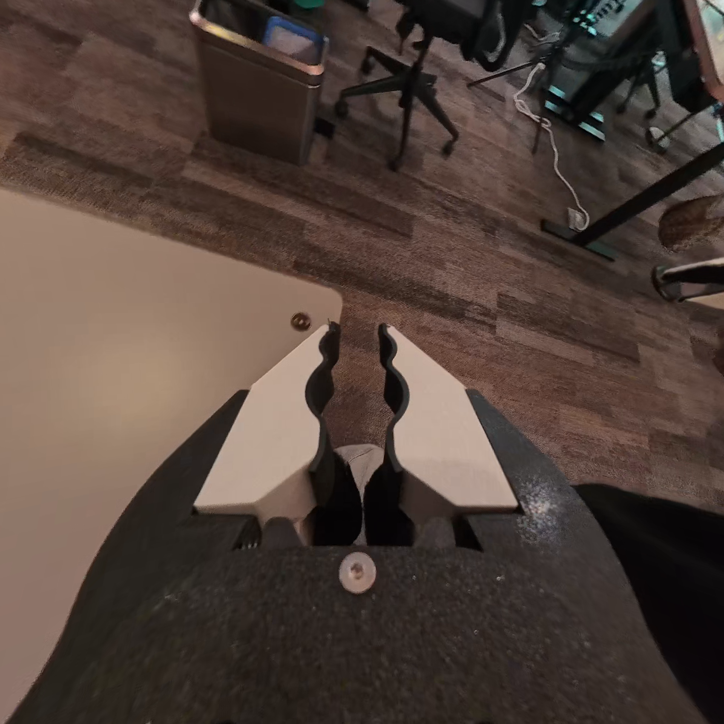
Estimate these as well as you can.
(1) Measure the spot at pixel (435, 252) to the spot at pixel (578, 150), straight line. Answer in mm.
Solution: They're about 1604 mm apart.
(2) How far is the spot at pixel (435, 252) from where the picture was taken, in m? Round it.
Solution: It's 1.51 m away.
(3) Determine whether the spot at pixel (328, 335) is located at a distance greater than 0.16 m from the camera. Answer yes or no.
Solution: No
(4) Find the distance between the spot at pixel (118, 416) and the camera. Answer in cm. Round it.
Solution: The spot at pixel (118, 416) sits about 40 cm away.
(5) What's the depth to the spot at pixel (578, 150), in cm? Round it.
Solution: The depth is 212 cm.
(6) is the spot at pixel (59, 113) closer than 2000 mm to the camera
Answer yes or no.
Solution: Yes
